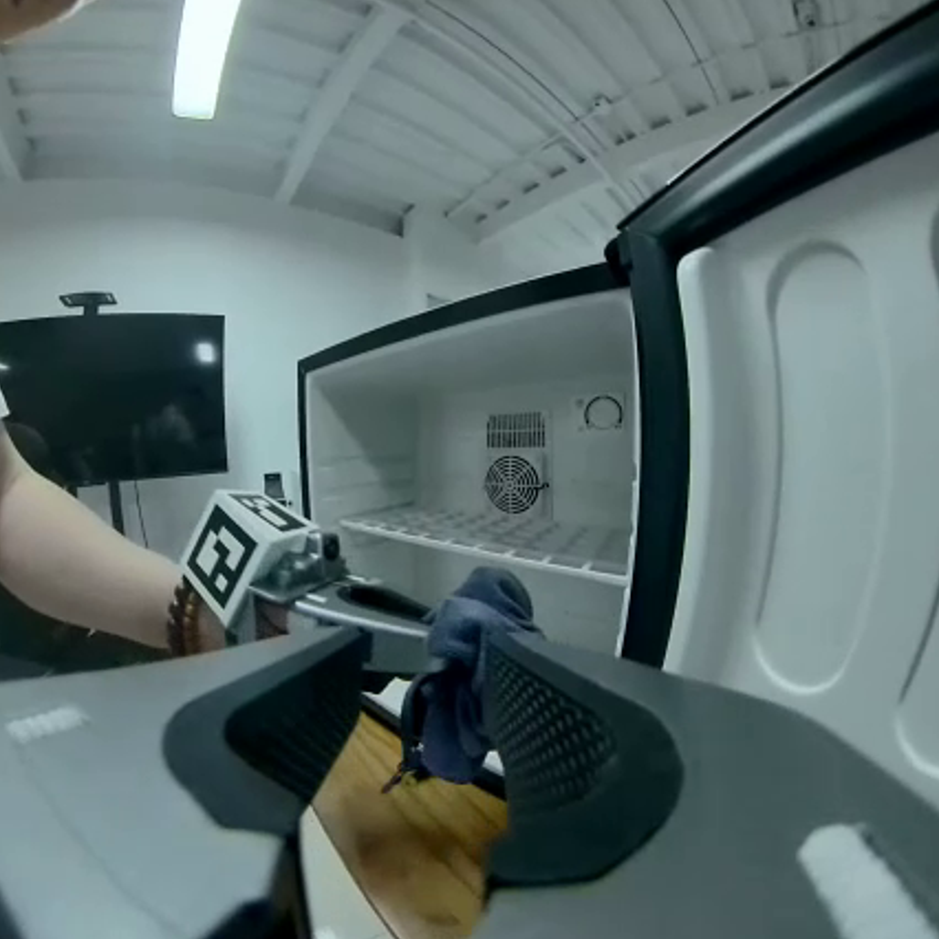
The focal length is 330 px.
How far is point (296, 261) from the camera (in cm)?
182.6
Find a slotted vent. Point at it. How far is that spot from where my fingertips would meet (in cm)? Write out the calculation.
Where the fingertips would meet: pixel (405, 625), depth ≈ 10.7 cm
Slotted vent: pixel (510, 430), depth ≈ 45.9 cm
Ahead = object depth - fingertip depth = 45.9 - 10.7 = 35.2 cm
Right of the fingertips ≈ 12.5 cm
Down from the fingertips ≈ -10.7 cm
Total distance = sqrt(ahead^2 + right^2 + down^2) = sqrt(35.2^2 + 12.5^2 + (-10.7)^2) = 38.9 cm
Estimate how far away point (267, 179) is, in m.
1.642
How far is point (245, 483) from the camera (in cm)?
171.1
